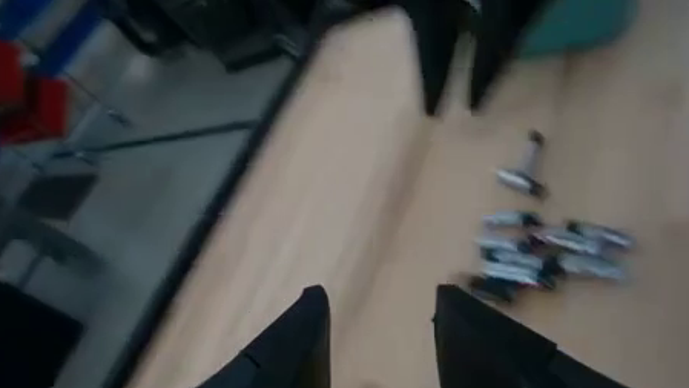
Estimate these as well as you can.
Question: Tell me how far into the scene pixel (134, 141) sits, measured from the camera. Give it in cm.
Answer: 357.2 centimetres.

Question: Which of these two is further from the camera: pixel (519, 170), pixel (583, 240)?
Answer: Pixel (519, 170).

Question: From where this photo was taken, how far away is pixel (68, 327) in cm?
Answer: 229.5 centimetres.

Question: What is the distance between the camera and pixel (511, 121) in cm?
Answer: 45.9 centimetres.

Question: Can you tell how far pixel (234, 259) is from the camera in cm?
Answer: 56.5 centimetres.

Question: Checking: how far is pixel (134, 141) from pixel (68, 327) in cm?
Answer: 164.5 centimetres.

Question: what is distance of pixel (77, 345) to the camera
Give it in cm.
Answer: 229.3 centimetres.

